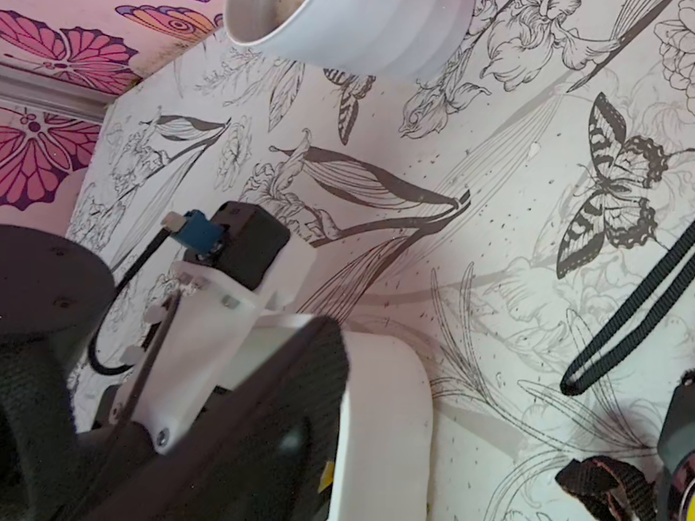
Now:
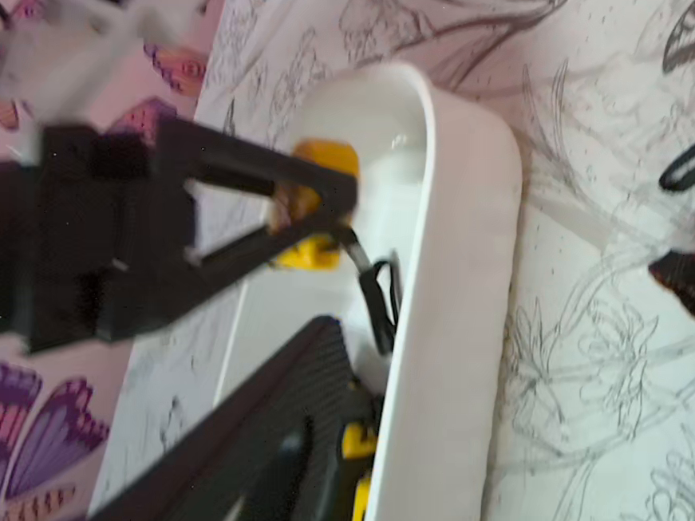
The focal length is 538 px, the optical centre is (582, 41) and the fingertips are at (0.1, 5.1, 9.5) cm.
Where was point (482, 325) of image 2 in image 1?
out of view
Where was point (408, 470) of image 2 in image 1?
out of view
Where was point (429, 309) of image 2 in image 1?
out of view
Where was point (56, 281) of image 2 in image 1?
out of view
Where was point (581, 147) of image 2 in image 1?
[489, 352]
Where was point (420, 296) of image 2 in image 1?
out of view
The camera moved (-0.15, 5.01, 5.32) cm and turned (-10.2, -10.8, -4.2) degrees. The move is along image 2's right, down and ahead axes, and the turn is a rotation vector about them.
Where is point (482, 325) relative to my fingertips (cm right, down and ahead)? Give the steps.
In image 1: out of view, so can't triangulate
Depth by eye ≈ 23.3 cm
Right of the camera ≈ -4.3 cm
Down from the camera ≈ 11.5 cm
From the fingertips = (right, down, depth) − fingertips = (-4.3, 11.5, 23.3) − (0.1, 5.1, 9.5) = (-4.4, 6.4, 13.8) cm
Would the fingertips close on that exact spot? no
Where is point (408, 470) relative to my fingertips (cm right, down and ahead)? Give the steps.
In image 1: out of view, so can't triangulate
Depth by eye ≈ 19.4 cm
Right of the camera ≈ -6.3 cm
Down from the camera ≈ 14.5 cm
From the fingertips = (right, down, depth) − fingertips = (-6.3, 14.5, 19.4) − (0.1, 5.1, 9.5) = (-6.4, 9.4, 9.9) cm
Would the fingertips close on that exact spot? no
